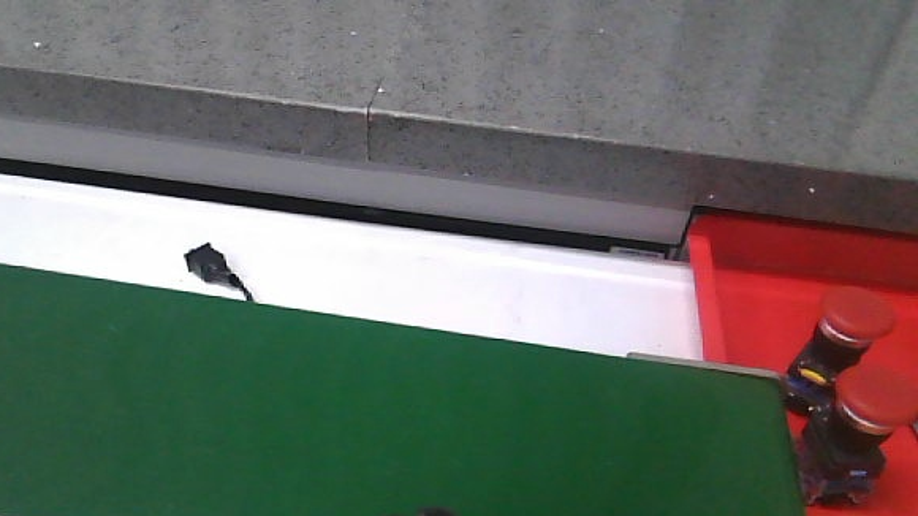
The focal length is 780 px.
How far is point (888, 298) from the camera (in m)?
0.53
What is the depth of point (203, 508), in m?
0.33
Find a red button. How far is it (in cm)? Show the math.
Pixel: (857, 312)
Edges: (823, 313), (893, 313)
Size in pixels = 893 − 823 = 70 px
True size ≈ 3.5 cm
Depth = focal length × true size / size in pixels = 780 × 3.5 / 70 = 39.0 cm
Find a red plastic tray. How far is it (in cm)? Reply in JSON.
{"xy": [762, 269], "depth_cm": 54.5}
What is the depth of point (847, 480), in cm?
40.1
